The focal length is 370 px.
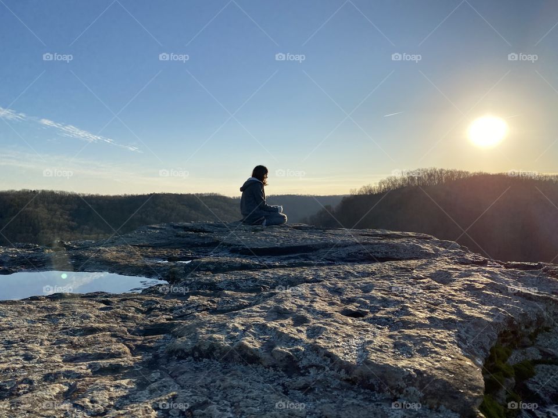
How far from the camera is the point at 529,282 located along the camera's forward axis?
128 inches

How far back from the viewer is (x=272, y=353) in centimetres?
199

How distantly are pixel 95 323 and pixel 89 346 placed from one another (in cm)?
42

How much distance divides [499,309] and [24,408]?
277 cm

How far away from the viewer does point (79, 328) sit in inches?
97.9

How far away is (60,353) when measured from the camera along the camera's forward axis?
212 cm

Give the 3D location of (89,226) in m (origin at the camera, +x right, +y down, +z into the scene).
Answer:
(-17.25, 1.62, 33.47)

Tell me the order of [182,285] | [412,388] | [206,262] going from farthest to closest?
[206,262], [182,285], [412,388]

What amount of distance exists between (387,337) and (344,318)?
368 mm

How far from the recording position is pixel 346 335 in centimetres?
213

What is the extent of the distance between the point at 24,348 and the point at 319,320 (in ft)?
5.82

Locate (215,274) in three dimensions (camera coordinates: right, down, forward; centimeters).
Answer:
(-67, 70, 388)

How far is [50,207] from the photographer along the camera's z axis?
34594 millimetres

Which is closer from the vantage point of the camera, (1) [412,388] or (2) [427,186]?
(1) [412,388]

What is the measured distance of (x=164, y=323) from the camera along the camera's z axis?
105 inches

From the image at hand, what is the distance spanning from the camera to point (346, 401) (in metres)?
1.65

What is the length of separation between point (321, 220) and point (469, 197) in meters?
11.8

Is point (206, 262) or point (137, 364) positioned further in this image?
point (206, 262)

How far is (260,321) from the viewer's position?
7.65 ft

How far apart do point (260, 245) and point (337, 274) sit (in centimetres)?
195

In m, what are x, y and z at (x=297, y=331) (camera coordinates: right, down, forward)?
(0.11, 0.73, 2.19)

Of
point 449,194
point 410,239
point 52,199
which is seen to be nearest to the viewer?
point 410,239
